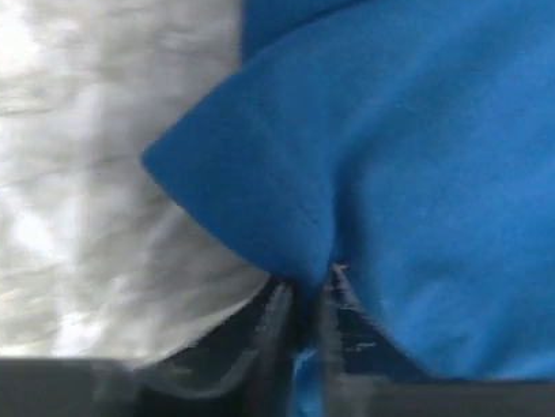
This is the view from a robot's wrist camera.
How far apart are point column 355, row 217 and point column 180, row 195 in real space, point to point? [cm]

5.0

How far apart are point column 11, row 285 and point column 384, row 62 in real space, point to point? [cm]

9.9

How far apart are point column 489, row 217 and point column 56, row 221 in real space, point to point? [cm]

12.9

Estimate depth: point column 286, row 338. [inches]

3.6

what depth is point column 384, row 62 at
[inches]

5.0

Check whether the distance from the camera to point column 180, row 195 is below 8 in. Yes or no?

Yes.

